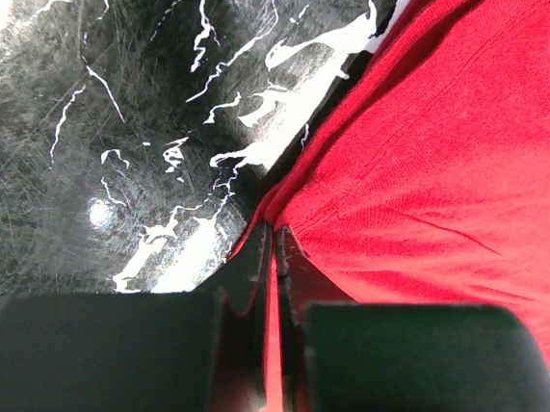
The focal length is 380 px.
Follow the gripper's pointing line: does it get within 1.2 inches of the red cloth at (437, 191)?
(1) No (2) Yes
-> (1)
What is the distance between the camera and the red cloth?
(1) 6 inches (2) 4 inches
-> (1)
